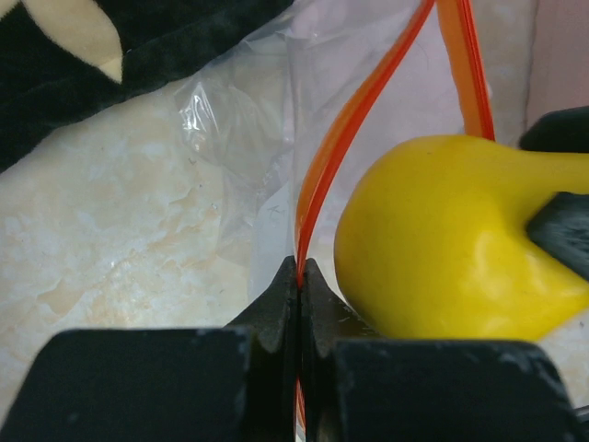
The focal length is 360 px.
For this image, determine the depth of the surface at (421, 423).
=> Seen from the camera, the surface at (421, 423) lies at a depth of 1.2 inches.
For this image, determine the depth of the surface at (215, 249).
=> Seen from the camera, the surface at (215, 249) lies at a depth of 13.4 inches.
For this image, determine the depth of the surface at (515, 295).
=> Seen from the camera, the surface at (515, 295) lies at a depth of 3.7 inches.
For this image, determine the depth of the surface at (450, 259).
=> Seen from the camera, the surface at (450, 259) lies at a depth of 4.0 inches.
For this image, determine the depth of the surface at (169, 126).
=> Seen from the camera, the surface at (169, 126) lies at a depth of 13.1 inches.
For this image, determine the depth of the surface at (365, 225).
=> Seen from the camera, the surface at (365, 225) lies at a depth of 4.8 inches.
